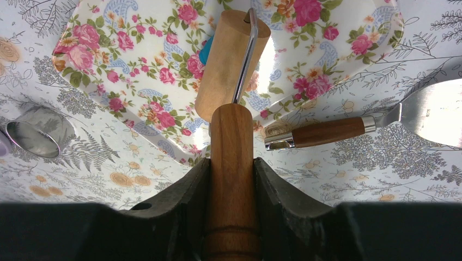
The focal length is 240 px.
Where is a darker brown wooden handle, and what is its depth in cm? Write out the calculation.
Position in the image: (326, 132)
Endpoints: (293, 139), (364, 125)
Size in pixels = √((364 - 293)² + (139 - 125)²) = 72 px
Real size ≈ 7.7 cm
Distance = focal length × real size / size in pixels = 240 × 7.7 / 72 = 25.7 cm
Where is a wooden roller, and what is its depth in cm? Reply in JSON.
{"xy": [220, 77], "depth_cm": 18.6}
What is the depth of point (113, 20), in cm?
23.0
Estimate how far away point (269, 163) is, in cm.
33.8
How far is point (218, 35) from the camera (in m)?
0.170
